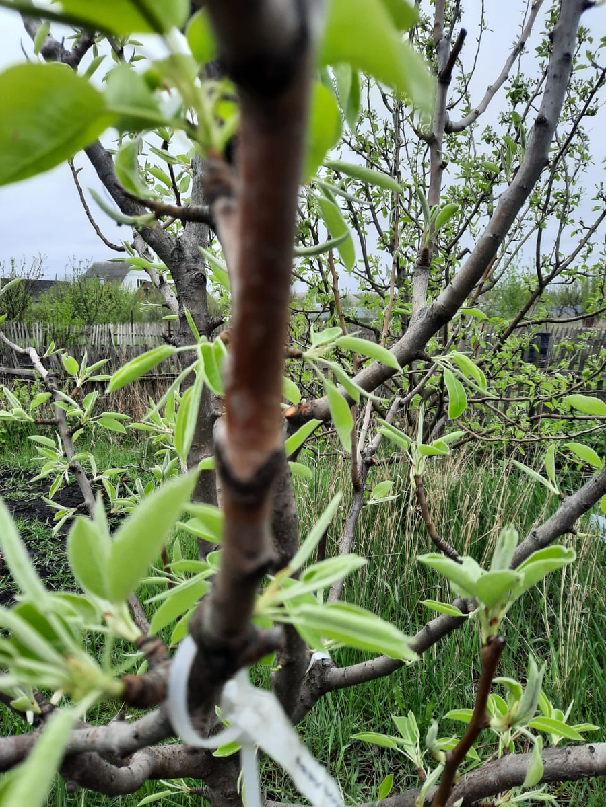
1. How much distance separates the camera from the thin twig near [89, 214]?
1.88 m
